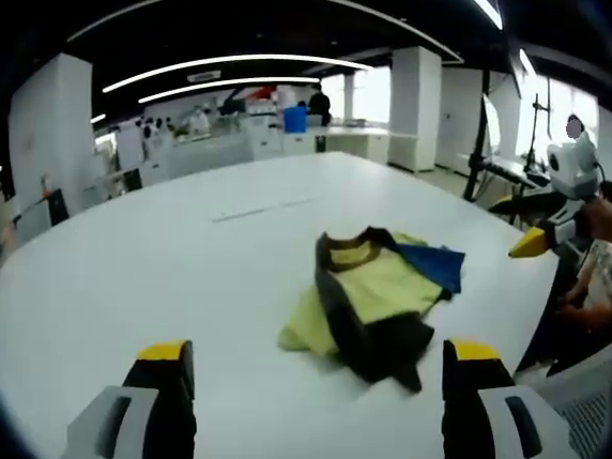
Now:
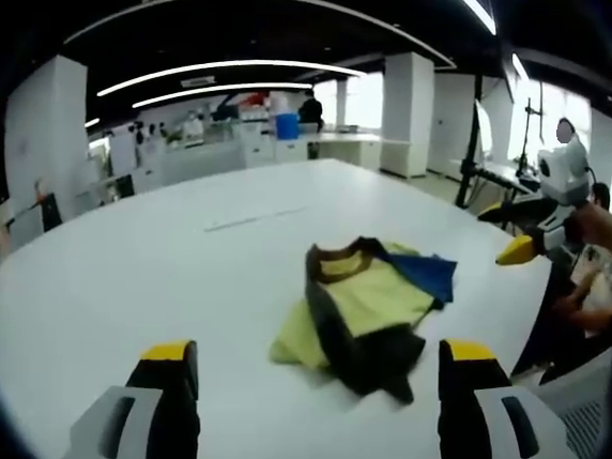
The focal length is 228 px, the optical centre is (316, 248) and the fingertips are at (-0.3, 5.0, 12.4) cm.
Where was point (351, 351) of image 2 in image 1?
[361, 337]
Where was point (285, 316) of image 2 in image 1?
[294, 303]
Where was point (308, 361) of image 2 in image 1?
[317, 347]
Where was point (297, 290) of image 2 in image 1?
[307, 278]
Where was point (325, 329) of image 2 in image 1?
[335, 316]
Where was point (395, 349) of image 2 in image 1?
[405, 334]
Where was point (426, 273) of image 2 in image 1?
[434, 263]
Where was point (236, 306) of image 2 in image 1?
[245, 295]
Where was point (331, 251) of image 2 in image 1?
[340, 241]
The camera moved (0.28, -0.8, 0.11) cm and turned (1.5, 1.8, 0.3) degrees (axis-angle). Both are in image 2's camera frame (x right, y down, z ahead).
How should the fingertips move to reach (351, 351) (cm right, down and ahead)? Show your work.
Same point in image 1: (361, 337)
Lens distortion: small
With the camera's turn undone = (361, 337) rotated by (-1.5, -1.8, -0.3) degrees = (355, 343)
Parallax in y = 343 - 351 = -8 px, too small to triangulate
Depth ~ 18.8 cm
Right of the camera ~ 3.2 cm
Down from the camera ~ 9.2 cm
From the fingertips = (right, down, depth) - fingertips = (3.2, 9.2, 18.8) - (-0.3, 5.0, 12.4) = (3.5, 4.2, 6.4) cm
Between the fingers? no
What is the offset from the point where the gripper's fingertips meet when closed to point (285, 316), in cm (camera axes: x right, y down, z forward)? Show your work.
Same point in image 1: (294, 303)
Lens distortion: small
With the camera's turn undone = (294, 303) rotated by (-1.5, -1.8, -0.3) degrees = (287, 310)
Parallax in y = 310 - 316 = -6 px, too small to triangulate
Depth ~ 28.5 cm
Right of the camera ~ -4.1 cm
Down from the camera ~ 8.8 cm
From the fingertips = (right, down, depth) - fingertips = (-4.1, 8.8, 28.5) - (-0.3, 5.0, 12.4) = (-3.8, 3.8, 16.1) cm
Between the fingers? no
